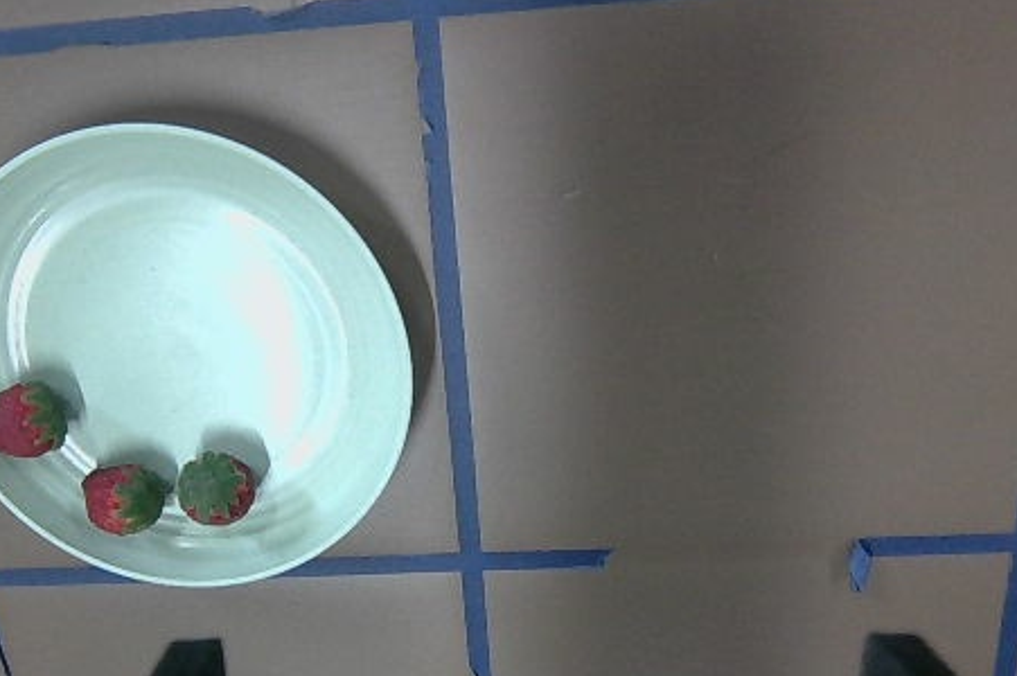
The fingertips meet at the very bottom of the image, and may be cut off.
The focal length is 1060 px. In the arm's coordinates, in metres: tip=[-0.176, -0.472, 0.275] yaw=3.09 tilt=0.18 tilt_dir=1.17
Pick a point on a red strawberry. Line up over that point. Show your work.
Red strawberry: at (23, 427)
Where the gripper would land: (549, 252)
Offset right in the image: about -0.212 m
Offset up in the image: about -0.065 m
Image right, in the arm's axes = (cos(yaw), sin(yaw)) = (cos(3.09), sin(3.09)) = (-0.999, 0.052)
Image up, in the arm's axes = (-sin(yaw), cos(yaw)) = (-0.052, -0.999)
Move = offset right * image right + offset up * image up = -0.212 * (-0.999, 0.052) + (-0.065) * (-0.052, -0.999) = (0.215, 0.054) m
New position = tip + move = (-0.176, -0.472) + (0.215, 0.054) = (0.039, -0.418) m
Length of the move = sqrt(0.215^2 + 0.054^2) = 0.222 m
Lined up to begin with (within 0.02 m)? 0.222 >= 0.02, so no
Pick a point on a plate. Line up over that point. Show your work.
Plate: at (147, 269)
Where the gripper would land: (549, 252)
Offset right in the image: about -0.160 m
Offset up in the image: about -0.005 m
Image right, in the arm's axes = (cos(yaw), sin(yaw)) = (cos(3.09), sin(3.09)) = (-0.999, 0.052)
Image up, in the arm's axes = (-sin(yaw), cos(yaw)) = (-0.052, -0.999)
Move = offset right * image right + offset up * image up = -0.160 * (-0.999, 0.052) + (-0.005) * (-0.052, -0.999) = (0.160, -0.003) m
New position = tip + move = (-0.176, -0.472) + (0.160, -0.003) = (-0.016, -0.475) m
Length of the move = sqrt(0.160^2 + (-0.003)^2) = 0.160 m
Lined up to begin with (within 0.02 m)? 0.160 >= 0.02, so no
